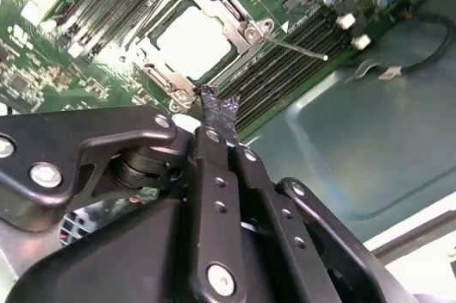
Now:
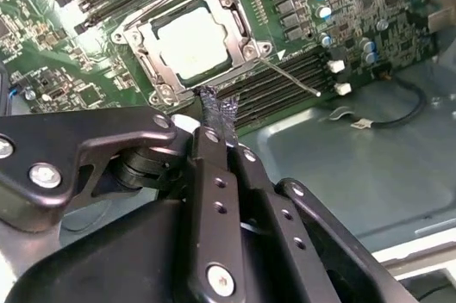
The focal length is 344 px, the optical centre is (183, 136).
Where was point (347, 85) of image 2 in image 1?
[365, 37]
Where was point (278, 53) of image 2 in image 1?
[282, 26]
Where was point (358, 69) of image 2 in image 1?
[373, 16]
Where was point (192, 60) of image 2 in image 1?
[198, 60]
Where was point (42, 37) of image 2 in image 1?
[57, 79]
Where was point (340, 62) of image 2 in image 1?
[349, 16]
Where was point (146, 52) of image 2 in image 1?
[152, 65]
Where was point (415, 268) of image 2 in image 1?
out of view
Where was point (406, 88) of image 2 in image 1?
[431, 21]
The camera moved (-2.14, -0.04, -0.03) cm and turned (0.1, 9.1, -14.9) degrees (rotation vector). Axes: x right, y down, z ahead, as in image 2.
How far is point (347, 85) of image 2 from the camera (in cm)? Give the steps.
Same point in image 1: (365, 37)
Lens distortion: small
Without the rotation = (365, 37) rotated by (-0.1, -9.1, 14.9) degrees = (318, 84)
Shift in x = 318 - 347 = -29 px
Pixels from centre = 318 - 183 = 135 px
Depth = (focal length * move right - pixels from centre * move ahead) / shift = (344 * (-2.14) - 135 * (-0.03)) / (-29) = (-736.16 - (-4.05)) / (-29) = -732.11 / (-29) = 25.2 cm
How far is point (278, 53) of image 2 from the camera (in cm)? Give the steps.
Same point in image 1: (282, 26)
Lens distortion: small
Without the rotation = (282, 26) rotated by (-0.1, -9.1, 14.9) degrees = (249, 52)
Shift in x = 249 - 278 = -29 px
Pixels from centre = 249 - 183 = 66 px
Depth = (focal length * move right - pixels from centre * move ahead) / shift = (344 * (-2.14) - 66 * (-0.03)) / (-29) = (-736.16 - (-1.98)) / (-29) = -734.18 / (-29) = 25.3 cm
